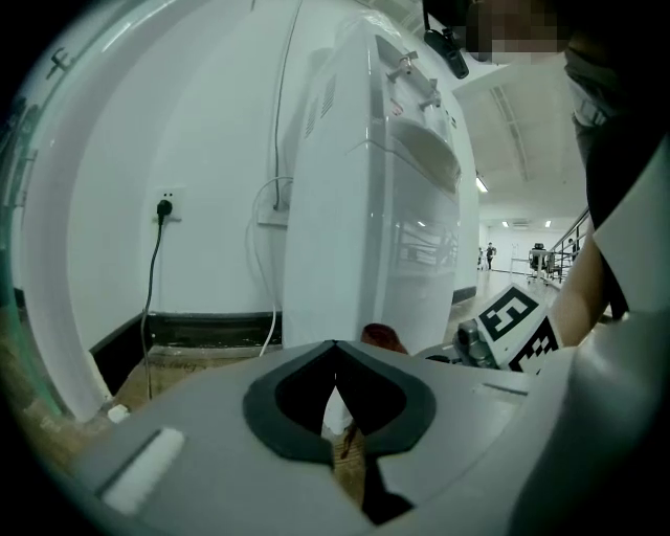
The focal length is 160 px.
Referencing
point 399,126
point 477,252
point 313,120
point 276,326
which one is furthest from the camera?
point 477,252

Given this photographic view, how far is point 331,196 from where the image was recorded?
0.205 meters

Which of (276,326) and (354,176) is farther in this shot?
(276,326)

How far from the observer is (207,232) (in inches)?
12.74

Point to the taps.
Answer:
[405, 63]

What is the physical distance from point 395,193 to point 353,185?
0.156 feet

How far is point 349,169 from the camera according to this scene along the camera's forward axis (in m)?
0.171

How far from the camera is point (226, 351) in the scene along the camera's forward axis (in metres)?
0.359

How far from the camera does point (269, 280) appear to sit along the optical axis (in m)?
0.403

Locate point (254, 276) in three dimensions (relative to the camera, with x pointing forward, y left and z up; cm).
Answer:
(38.6, 20.3, -2.8)

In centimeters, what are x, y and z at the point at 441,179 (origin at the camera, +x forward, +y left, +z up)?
(21.8, -18.2, 14.7)

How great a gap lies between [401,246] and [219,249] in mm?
397

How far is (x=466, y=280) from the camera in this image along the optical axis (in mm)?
961

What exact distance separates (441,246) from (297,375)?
28.0 centimetres

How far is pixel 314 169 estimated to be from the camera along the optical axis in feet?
0.841

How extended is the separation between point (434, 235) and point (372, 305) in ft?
0.525

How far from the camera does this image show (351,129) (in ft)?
0.549

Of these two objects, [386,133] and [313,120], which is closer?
[386,133]
